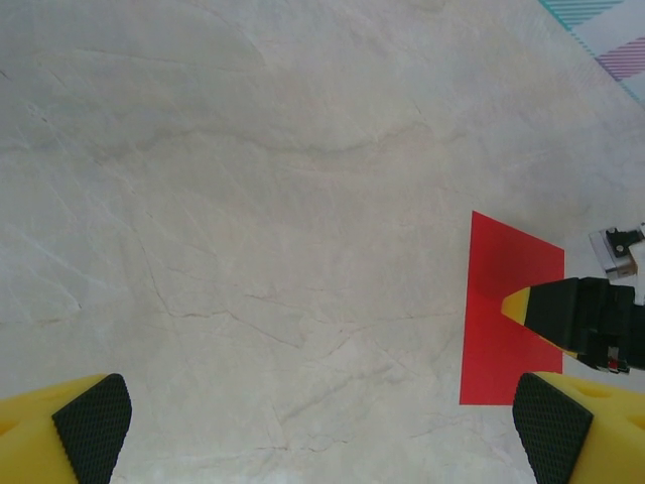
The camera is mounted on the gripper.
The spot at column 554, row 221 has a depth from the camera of 49 cm.
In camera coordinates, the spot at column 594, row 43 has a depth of 61 cm.
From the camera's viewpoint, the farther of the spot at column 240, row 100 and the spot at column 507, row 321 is the spot at column 507, row 321.
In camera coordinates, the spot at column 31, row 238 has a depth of 20 cm.
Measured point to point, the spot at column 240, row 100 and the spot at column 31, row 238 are 15 cm apart.
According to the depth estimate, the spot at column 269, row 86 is 29 cm from the camera.
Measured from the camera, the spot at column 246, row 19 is 28 cm away.
